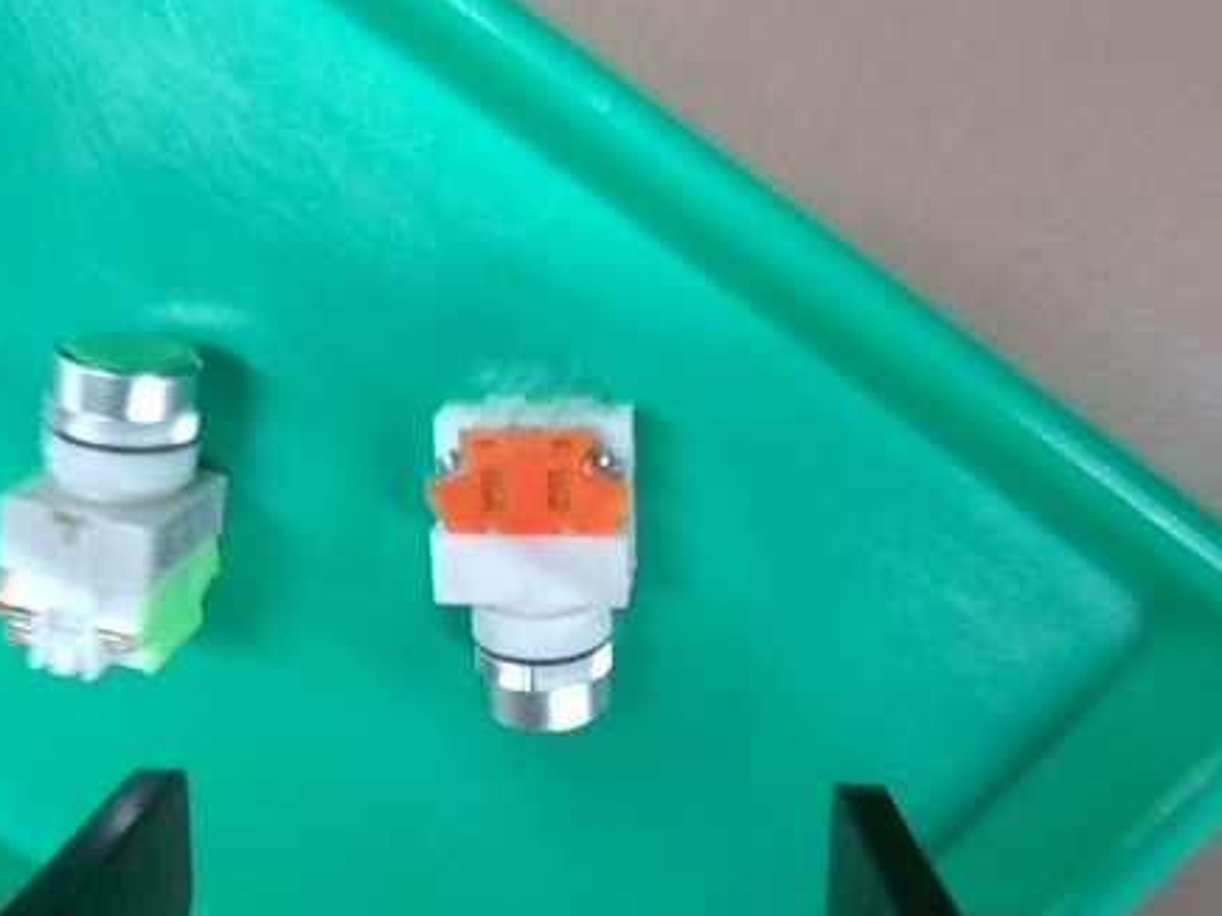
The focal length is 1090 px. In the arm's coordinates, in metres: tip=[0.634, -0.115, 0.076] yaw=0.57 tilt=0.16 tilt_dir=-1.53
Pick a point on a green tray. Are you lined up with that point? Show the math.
Green tray: pixel (49, 54)
Spot straight below the gripper: (545, 701)
Offset right in the image ≈ -0.098 m
Offset up in the image ≈ 0.125 m
Image right, in the arm's axes = (cos(yaw), sin(yaw)) = (cos(0.57), sin(0.57)) = (0.842, 0.540)
Image up, in the arm's axes = (-sin(yaw), cos(yaw)) = (-0.540, 0.842)
Move = offset right · image right + offset up · image up = -0.098 · (0.842, 0.540) + 0.125 · (-0.540, 0.842) = (-0.150, 0.052) m
New position = tip + move = (0.634, -0.115) + (-0.150, 0.052) = (0.484, -0.063) m
Length of the move = √((-0.150)² + 0.052²) = 0.159 m
Lined up (within 0.02 m)? 0.159 ≥ 0.02, so no
